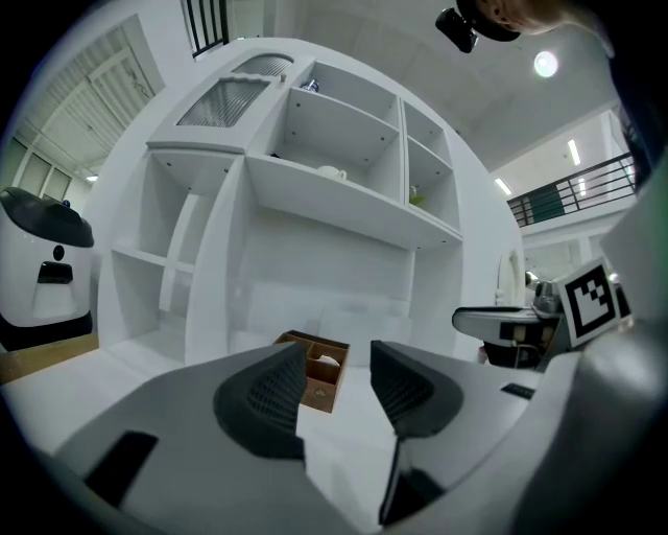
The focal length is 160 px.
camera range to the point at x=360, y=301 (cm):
60.9
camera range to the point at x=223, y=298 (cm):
34.8
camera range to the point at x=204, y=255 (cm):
23.0
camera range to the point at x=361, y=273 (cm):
62.2
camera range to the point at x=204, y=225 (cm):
45.1
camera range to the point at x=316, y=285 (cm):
56.9
